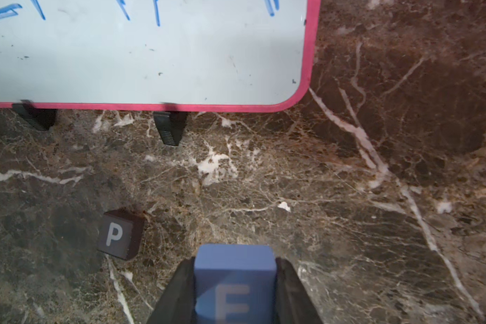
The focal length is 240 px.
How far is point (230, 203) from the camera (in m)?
0.18
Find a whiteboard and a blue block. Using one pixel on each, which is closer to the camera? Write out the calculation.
Whiteboard: at (59, 15), depth ~ 13.9 cm
Blue block: at (234, 270), depth ~ 8.0 cm
Compare the depths: 8.0 < 13.9
Closer to the camera: blue block
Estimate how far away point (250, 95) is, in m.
0.16
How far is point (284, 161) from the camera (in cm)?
17.9
